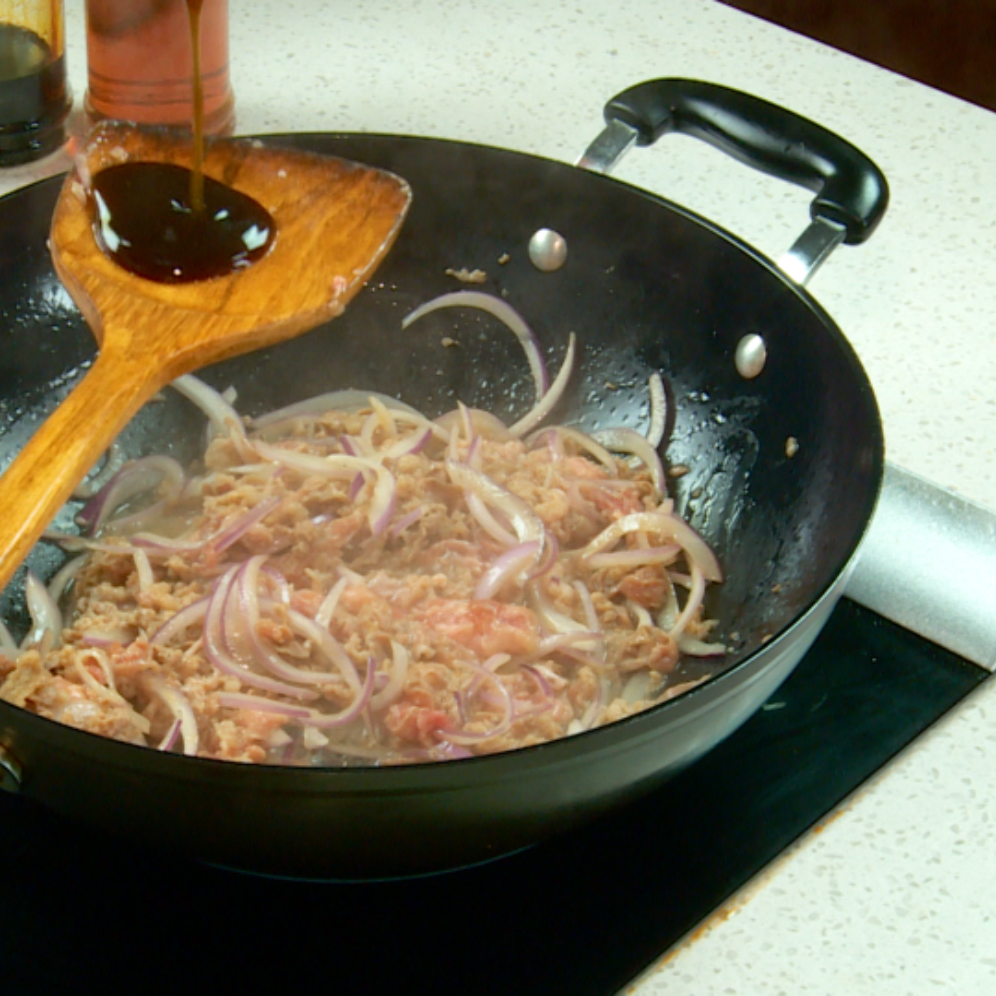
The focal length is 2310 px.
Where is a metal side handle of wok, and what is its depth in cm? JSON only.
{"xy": [760, 150], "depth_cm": 75.9}
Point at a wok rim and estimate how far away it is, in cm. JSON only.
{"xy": [508, 758], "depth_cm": 56.0}
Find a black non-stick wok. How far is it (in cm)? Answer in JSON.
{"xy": [474, 207], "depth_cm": 78.9}
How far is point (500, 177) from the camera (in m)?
0.777
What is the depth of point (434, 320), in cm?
80.7
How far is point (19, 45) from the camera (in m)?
0.870
